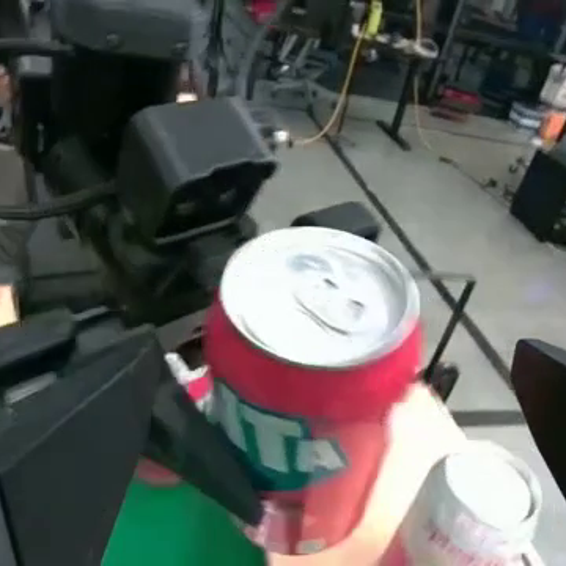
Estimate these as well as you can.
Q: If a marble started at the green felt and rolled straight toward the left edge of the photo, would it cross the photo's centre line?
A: No
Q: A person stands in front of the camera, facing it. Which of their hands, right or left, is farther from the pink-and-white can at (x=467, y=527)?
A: Right
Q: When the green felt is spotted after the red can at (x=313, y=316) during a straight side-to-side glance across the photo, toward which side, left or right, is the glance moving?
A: Left
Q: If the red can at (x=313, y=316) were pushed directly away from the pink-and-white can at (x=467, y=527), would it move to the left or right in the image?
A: Left
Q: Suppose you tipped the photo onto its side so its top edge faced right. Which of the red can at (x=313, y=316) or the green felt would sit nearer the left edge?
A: The green felt
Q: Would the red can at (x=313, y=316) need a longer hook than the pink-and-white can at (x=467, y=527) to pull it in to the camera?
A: No
